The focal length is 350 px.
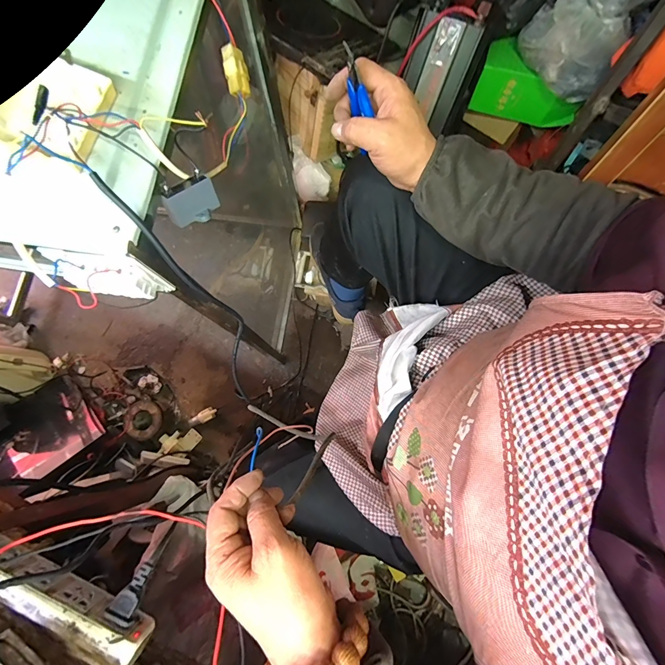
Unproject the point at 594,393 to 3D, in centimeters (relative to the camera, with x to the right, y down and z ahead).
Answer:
(13.2, 3.1, 17.7)

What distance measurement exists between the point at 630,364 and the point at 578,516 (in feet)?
0.254

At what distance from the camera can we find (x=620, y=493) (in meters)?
0.182

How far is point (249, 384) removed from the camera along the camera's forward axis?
108.0 cm

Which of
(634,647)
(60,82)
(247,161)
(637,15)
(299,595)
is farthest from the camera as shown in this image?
(247,161)

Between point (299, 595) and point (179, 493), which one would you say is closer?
point (299, 595)

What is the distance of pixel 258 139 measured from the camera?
1.190 metres

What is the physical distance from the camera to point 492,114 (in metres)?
1.053

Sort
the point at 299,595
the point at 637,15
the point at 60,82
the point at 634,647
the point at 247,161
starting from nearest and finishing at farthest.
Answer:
the point at 634,647
the point at 299,595
the point at 60,82
the point at 637,15
the point at 247,161

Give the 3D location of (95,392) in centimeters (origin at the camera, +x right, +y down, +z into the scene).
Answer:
(-72.3, 18.3, 107.6)

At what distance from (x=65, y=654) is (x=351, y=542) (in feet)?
1.193

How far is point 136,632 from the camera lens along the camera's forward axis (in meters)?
0.318

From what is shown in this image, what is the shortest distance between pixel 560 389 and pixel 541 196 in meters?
0.268

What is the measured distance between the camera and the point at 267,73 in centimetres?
59.3

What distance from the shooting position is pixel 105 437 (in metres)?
0.975

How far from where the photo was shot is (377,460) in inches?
17.46

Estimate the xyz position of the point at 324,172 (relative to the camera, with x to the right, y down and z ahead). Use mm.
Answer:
(-26, -497, 1093)

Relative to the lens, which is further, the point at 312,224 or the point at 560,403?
the point at 312,224

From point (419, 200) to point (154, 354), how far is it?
1023 mm

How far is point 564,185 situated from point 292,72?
3.011ft

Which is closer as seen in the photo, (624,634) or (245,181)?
(624,634)

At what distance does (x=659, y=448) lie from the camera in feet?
0.546

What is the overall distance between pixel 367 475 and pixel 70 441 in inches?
45.51
